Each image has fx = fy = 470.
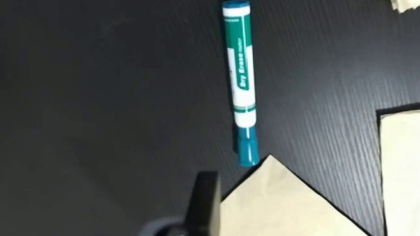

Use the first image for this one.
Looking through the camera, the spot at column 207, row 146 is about forty centimetres away.
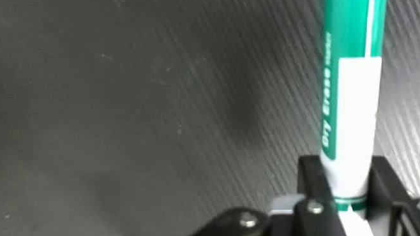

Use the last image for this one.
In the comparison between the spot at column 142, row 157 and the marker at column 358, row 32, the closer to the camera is the marker at column 358, row 32.
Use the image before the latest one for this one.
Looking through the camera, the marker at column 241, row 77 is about thirty-six centimetres away.
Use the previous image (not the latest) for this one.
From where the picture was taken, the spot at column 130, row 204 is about forty-two centimetres away.
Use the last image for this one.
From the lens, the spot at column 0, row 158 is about twenty-seven centimetres away.
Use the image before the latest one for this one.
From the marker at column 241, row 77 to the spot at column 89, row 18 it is twelve centimetres.
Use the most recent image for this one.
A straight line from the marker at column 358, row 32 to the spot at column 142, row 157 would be sixteen centimetres long.
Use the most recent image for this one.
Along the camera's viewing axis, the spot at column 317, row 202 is thirteen centimetres out.
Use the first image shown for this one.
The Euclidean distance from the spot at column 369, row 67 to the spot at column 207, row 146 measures fifteen centimetres.
